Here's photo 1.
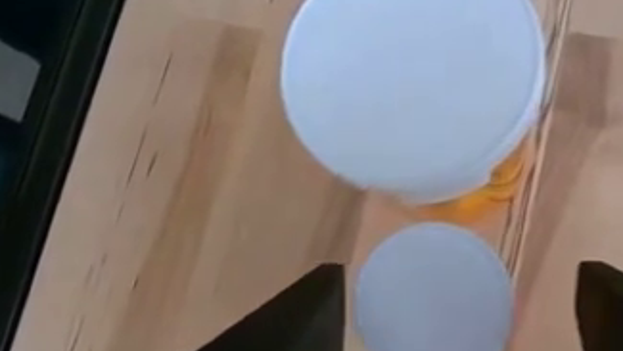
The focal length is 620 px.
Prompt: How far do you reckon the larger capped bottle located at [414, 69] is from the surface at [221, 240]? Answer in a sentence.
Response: Between the larger capped bottle located at [414, 69] and the surface at [221, 240], the distance is 100 mm.

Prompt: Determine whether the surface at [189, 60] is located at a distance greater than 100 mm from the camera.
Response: Yep

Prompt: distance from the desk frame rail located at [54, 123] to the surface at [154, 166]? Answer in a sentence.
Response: Measured point to point, the desk frame rail located at [54, 123] and the surface at [154, 166] are 36 mm apart.

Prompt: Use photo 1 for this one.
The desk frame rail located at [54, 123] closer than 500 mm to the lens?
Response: Yep

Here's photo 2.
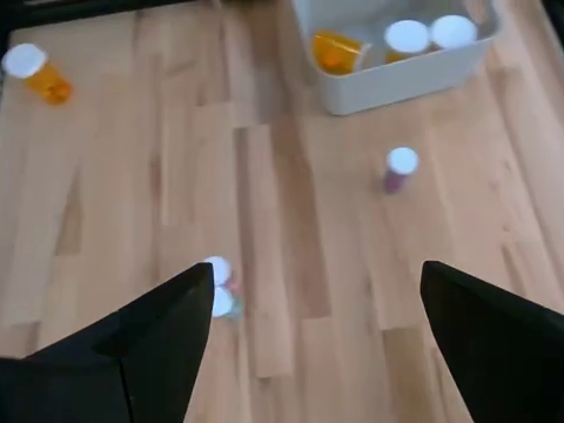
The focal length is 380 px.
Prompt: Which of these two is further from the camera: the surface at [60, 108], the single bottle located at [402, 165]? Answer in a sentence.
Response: Comparing the surface at [60, 108] with the single bottle located at [402, 165], the object at greater depth is the surface at [60, 108].

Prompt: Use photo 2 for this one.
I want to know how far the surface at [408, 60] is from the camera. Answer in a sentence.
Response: The range from the camera to the surface at [408, 60] is 366 mm.

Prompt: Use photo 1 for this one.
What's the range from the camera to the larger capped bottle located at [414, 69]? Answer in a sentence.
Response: The camera sees the larger capped bottle located at [414, 69] at a depth of 95 mm.

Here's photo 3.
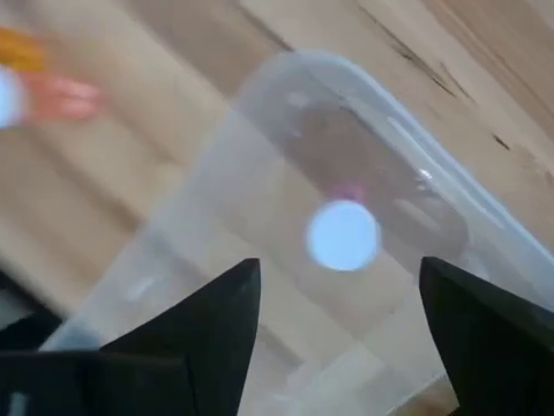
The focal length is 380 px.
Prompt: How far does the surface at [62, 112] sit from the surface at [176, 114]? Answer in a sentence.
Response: The vector from the surface at [176, 114] to the surface at [62, 112] has a length of 74 mm.

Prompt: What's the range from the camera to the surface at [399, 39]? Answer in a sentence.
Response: Along the camera's viewing axis, the surface at [399, 39] is 179 mm out.

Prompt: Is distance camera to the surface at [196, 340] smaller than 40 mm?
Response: Nope

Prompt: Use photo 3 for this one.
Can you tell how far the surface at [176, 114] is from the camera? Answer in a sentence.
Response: From the lens, the surface at [176, 114] is about 220 mm away.

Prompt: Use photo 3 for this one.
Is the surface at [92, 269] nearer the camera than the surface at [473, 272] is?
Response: Nope

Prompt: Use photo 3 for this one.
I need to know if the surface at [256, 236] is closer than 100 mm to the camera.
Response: Nope

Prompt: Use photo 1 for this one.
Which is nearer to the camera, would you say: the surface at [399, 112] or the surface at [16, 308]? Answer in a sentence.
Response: Of the surface at [399, 112] and the surface at [16, 308], the one in front from the camera's view is the surface at [399, 112].

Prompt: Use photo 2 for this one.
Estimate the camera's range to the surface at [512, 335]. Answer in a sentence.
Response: The surface at [512, 335] has a depth from the camera of 68 mm.

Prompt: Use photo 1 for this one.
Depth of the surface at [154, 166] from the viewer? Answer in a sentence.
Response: The range from the camera to the surface at [154, 166] is 193 mm.

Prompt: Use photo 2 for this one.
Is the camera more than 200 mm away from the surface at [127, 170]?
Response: Yep

